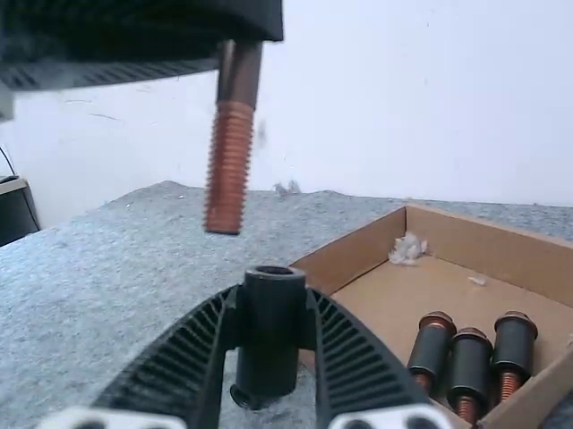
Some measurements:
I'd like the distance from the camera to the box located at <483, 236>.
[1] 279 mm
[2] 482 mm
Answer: 1
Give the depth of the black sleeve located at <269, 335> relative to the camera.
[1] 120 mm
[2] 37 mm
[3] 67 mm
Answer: 1
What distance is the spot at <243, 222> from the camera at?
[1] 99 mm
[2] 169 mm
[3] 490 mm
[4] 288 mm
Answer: 3
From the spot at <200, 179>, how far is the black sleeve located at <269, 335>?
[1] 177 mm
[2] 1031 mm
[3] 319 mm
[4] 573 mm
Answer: 4
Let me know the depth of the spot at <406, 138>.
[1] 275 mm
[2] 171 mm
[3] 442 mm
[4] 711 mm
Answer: 3
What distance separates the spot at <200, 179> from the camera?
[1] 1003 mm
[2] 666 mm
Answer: 2
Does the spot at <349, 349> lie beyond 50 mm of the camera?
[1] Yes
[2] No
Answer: 1
